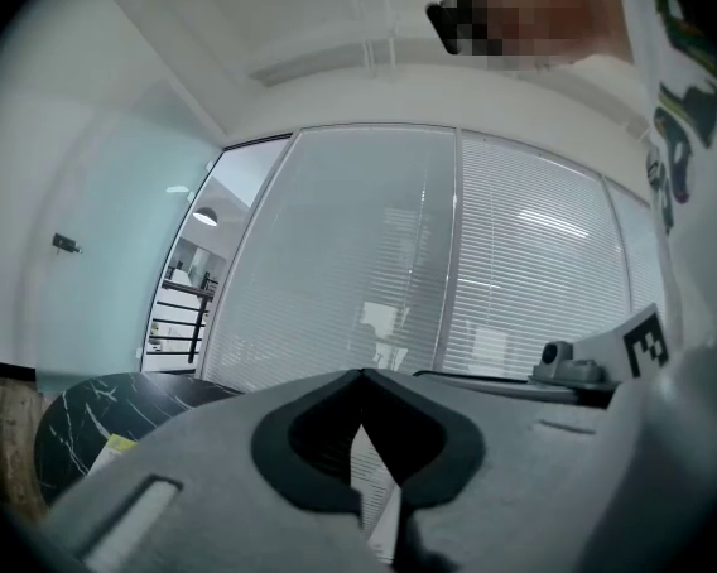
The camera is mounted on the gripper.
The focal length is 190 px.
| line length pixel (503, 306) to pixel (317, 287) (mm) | 789 |
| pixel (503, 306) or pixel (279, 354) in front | pixel (503, 306) |
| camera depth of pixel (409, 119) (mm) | 960 |
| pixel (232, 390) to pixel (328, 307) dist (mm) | 586 |
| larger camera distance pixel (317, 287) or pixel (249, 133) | pixel (249, 133) |
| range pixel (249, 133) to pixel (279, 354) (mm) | 1911 |
